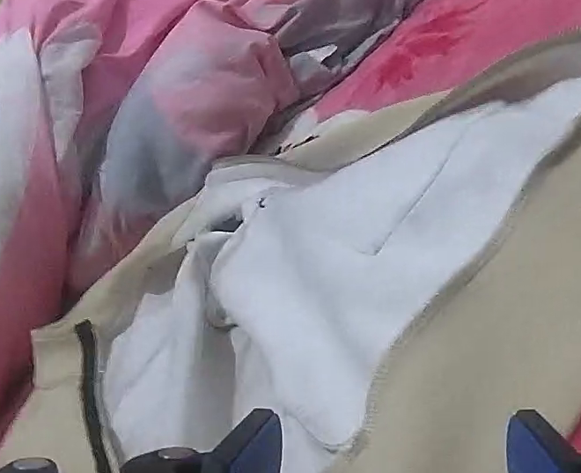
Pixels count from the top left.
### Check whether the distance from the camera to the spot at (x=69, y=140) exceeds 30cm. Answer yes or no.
Yes

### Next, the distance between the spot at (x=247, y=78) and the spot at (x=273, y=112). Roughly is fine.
About 4cm

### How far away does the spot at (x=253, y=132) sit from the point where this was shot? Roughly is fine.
About 59cm

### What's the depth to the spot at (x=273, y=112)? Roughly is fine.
About 59cm

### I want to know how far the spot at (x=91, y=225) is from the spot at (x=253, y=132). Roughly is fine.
About 19cm

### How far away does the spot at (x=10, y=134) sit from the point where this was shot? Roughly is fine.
About 61cm

